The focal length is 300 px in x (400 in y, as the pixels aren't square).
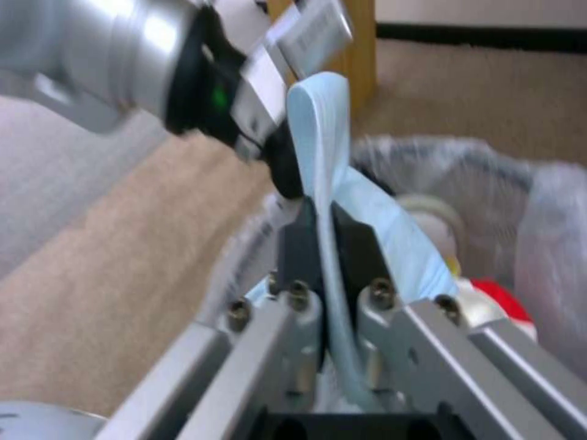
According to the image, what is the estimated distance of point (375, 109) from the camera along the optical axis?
0.875 metres

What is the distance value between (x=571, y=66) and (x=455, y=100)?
0.973 ft

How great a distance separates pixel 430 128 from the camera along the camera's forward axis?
30.25 inches

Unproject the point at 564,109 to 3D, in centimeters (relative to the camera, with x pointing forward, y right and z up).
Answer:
(68.6, 64.0, 19.6)

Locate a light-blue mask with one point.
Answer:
(333, 153)

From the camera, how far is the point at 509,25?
865mm

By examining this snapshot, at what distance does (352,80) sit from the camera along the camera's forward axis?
0.792 metres

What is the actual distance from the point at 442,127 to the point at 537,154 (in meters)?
0.207

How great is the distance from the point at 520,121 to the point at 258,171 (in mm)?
671

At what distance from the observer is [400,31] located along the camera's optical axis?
107.1 cm

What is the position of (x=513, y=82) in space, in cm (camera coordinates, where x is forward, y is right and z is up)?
(79.7, 60.5, 28.3)

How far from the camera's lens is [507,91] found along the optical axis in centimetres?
78.1

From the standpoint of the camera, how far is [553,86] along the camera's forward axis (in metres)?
0.745

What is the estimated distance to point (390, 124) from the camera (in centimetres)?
81.8
